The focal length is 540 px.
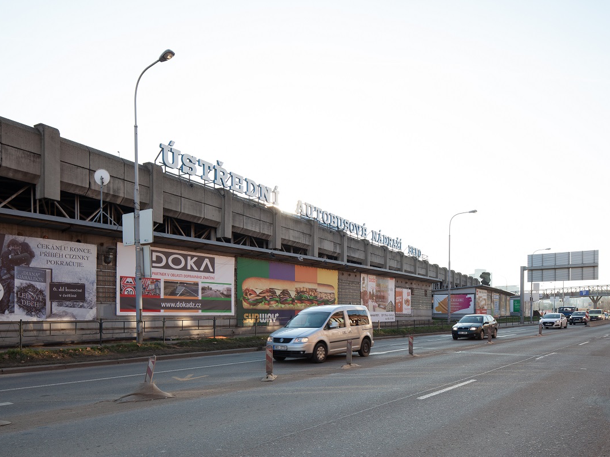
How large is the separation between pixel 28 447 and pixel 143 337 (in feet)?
61.3

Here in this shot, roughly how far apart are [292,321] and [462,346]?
1004 cm

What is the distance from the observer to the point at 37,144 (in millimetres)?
22077

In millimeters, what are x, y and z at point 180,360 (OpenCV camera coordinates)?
(-4561, 4827, 19798)

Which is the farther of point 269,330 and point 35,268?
point 269,330

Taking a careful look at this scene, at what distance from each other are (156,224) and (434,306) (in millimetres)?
50262

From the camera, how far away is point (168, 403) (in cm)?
983

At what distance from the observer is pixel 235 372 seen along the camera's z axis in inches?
595

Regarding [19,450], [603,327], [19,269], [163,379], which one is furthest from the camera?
[603,327]

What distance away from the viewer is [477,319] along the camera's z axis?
105 feet

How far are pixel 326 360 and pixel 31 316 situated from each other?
41.4 feet

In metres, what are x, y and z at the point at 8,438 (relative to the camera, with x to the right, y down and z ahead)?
(-3.98, 2.82, 7.28)

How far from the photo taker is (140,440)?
23.1 ft

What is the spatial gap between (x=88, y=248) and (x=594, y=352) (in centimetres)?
2214

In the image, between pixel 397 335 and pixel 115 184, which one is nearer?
pixel 115 184

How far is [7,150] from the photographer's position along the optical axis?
824 inches

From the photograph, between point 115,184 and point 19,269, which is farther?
point 115,184

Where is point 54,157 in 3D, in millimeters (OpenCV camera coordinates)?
(-10421, -2930, 22496)

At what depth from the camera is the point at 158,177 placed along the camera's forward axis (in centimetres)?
2804

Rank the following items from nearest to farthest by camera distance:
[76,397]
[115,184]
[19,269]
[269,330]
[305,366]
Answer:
[76,397], [305,366], [19,269], [115,184], [269,330]

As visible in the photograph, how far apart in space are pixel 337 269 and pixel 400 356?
25.1m

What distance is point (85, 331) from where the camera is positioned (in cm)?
2379

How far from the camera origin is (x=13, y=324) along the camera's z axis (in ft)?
69.7
